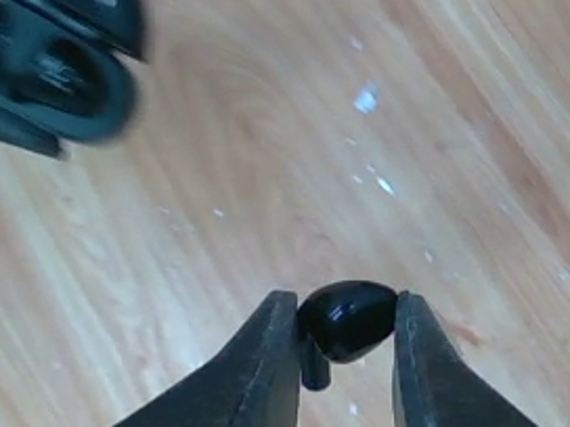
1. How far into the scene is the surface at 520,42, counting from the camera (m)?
0.367 meters
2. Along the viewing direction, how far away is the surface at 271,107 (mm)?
390 millimeters
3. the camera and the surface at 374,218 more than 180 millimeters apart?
yep
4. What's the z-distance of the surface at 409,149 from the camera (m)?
0.370 meters
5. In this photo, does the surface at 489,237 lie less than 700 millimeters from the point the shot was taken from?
yep
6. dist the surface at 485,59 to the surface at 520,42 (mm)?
18 millimeters
